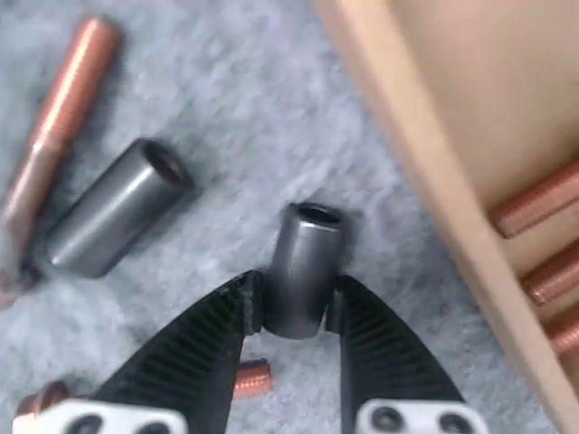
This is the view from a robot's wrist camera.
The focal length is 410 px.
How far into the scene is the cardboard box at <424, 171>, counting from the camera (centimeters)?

7.1 cm

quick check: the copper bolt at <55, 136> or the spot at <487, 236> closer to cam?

The spot at <487, 236>

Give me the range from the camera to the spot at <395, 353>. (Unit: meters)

0.092 m

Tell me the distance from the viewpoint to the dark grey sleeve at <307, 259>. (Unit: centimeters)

10.6 cm

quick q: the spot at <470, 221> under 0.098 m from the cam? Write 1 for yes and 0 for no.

1

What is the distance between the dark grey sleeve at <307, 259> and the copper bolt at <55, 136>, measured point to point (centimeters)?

6.8 cm

